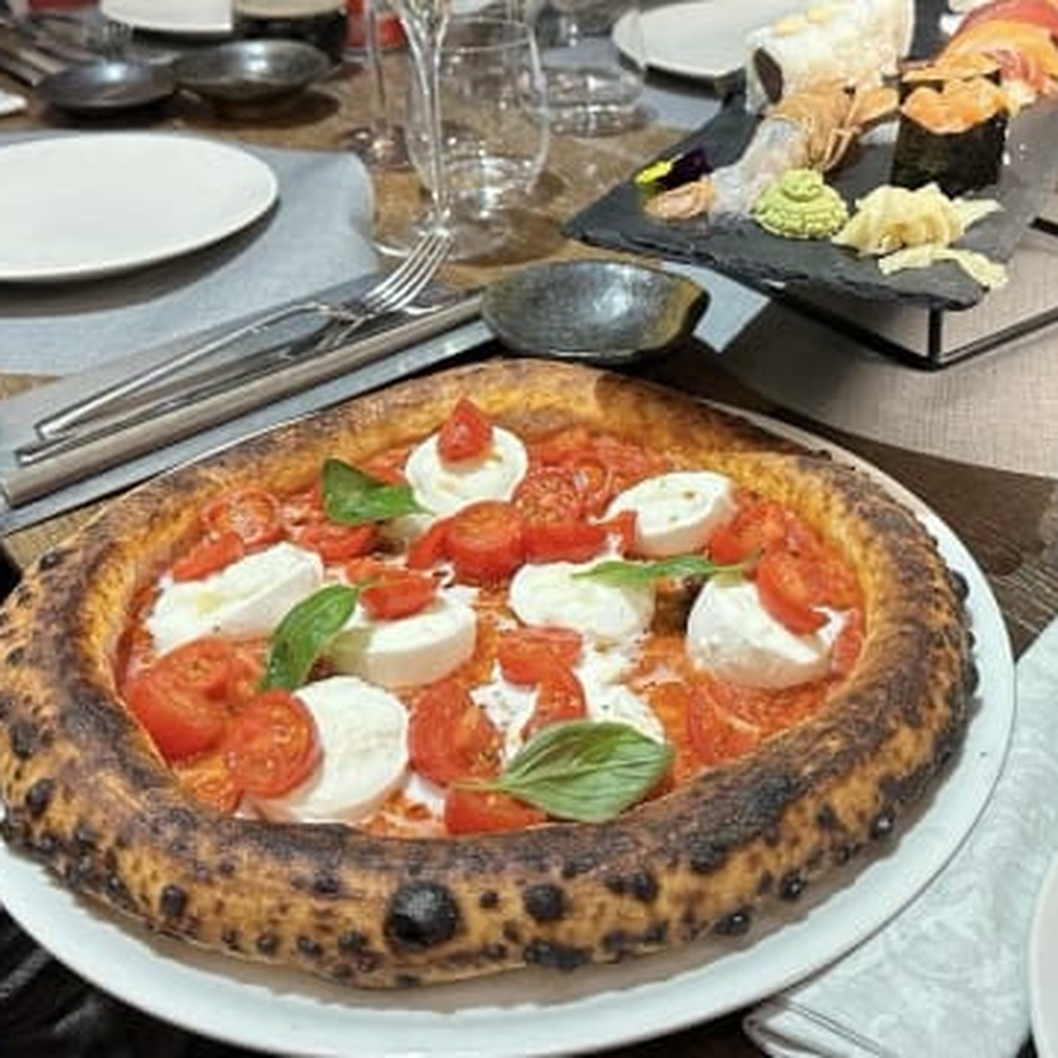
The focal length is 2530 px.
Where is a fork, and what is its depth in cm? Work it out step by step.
Pixel: (327, 310)
Edge pixels: (36, 427), (445, 257)
Apparent span = √((445 - 36)² + (427 - 257)²) = 443 px
Actual span ≈ 19.1 cm
Depth = focal length · actual span / apparent span = 2530 · 19.1 / 443 = 109.1 cm
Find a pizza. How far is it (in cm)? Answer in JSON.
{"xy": [474, 680], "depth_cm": 85.8}
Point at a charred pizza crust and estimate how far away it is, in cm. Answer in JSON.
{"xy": [465, 883], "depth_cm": 75.3}
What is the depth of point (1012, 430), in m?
1.055
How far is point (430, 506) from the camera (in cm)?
93.2
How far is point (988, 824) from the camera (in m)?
0.808
